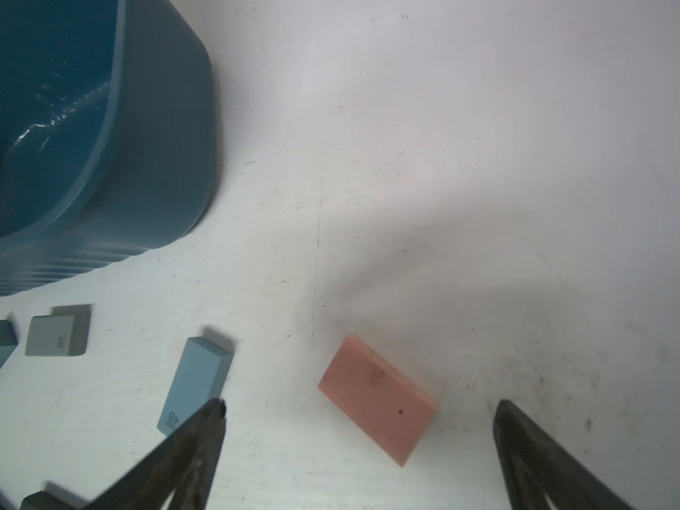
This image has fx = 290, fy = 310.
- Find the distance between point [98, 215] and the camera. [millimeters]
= 125
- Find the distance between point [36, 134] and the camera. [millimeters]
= 255
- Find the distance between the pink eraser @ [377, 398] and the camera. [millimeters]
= 114
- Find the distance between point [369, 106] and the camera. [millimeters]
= 150
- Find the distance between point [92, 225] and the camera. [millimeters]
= 128
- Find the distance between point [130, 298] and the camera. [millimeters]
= 187
